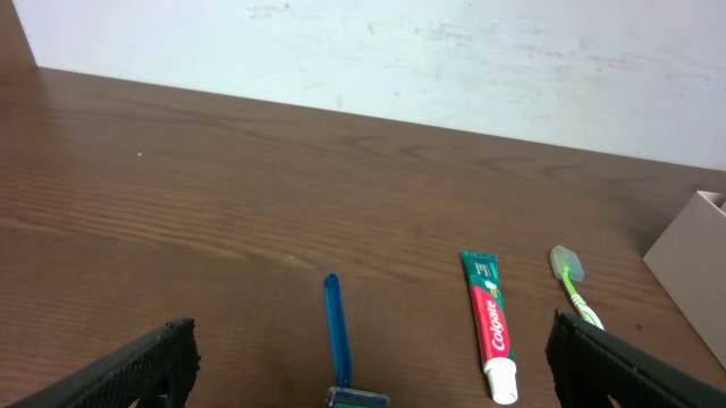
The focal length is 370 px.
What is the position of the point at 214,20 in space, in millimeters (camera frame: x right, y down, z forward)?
(-215, -263, 522)

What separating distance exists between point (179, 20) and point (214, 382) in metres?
0.507

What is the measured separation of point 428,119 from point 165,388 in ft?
1.839

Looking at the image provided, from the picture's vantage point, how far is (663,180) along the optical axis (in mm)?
560

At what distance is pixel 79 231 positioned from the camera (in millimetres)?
318

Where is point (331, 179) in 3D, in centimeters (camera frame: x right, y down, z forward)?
(-4.0, -3.0, 43.8)

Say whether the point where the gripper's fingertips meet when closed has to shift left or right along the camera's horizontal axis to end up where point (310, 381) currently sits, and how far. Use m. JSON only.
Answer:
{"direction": "left", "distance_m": 0.036}

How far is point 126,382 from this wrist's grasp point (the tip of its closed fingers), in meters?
0.052

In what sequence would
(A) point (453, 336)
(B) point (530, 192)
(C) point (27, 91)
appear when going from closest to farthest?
(A) point (453, 336) < (B) point (530, 192) < (C) point (27, 91)

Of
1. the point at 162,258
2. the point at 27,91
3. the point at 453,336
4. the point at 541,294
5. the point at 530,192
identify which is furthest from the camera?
the point at 27,91

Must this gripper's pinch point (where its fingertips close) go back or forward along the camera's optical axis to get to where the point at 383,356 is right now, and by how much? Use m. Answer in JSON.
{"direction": "forward", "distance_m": 0.168}

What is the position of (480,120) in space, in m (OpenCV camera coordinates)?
(0.183, -0.135, 0.589)

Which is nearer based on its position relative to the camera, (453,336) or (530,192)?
(453,336)

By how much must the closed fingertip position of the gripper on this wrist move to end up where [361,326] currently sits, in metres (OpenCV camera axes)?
(-0.003, 0.060, 0.186)

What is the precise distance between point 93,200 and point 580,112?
25.68 inches

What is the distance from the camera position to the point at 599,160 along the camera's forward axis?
0.589m

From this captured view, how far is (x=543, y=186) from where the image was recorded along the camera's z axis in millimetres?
495

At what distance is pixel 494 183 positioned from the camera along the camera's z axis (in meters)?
0.483

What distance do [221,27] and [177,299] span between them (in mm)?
417

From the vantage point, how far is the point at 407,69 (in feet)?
1.797

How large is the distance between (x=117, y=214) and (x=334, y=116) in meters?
0.335

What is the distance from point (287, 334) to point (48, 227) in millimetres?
237

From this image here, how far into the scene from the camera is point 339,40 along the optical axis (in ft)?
1.734

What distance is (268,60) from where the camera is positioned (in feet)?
1.809

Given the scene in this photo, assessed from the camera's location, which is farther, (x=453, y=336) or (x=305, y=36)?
(x=305, y=36)

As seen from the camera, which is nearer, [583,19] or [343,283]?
[343,283]

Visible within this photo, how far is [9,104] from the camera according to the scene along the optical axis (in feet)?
1.555
